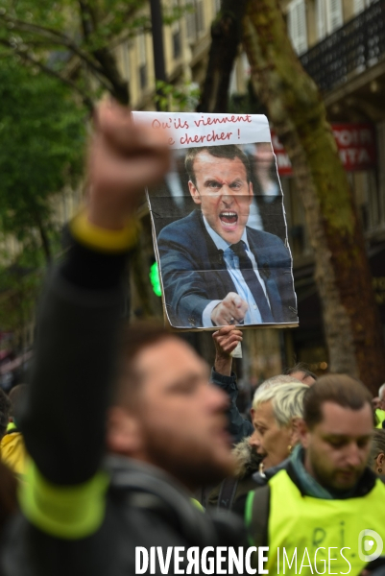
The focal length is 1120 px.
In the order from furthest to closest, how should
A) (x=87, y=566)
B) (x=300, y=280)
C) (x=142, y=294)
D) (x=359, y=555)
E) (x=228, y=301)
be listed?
(x=300, y=280), (x=142, y=294), (x=228, y=301), (x=359, y=555), (x=87, y=566)

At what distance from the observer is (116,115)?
1.63 meters

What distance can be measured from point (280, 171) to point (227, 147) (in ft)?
48.7

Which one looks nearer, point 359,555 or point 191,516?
point 191,516

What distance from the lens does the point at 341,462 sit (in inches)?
138

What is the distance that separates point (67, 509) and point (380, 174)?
2163 centimetres

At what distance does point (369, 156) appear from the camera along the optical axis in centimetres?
2273

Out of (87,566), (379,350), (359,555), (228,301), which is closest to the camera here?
(87,566)

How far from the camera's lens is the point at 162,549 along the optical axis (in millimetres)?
1929

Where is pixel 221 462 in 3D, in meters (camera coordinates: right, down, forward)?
(0.06, 0.34, 2.16)

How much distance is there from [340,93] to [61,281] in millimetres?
21099

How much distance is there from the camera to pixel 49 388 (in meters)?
1.63

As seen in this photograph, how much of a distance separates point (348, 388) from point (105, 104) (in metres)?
2.05

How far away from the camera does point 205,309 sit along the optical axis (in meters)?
5.68

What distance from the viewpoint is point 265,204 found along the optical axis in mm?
6066

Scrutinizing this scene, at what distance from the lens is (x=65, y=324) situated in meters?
1.62

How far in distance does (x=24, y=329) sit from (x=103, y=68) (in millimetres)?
24563

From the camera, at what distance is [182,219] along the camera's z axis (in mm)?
5852

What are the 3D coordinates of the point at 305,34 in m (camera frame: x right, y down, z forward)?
(2.61, -5.86, 25.83)

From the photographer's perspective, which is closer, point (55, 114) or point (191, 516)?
point (191, 516)

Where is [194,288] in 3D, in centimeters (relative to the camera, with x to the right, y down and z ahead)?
(1, 0, 573)

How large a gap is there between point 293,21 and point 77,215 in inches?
1012
